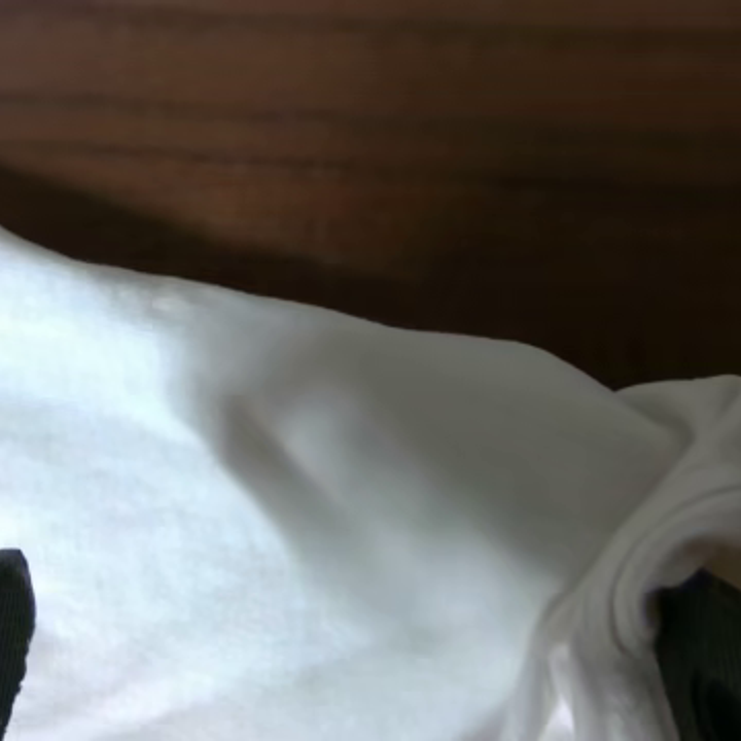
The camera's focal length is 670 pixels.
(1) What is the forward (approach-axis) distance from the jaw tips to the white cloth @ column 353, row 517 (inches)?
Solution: roughly 1.0 in
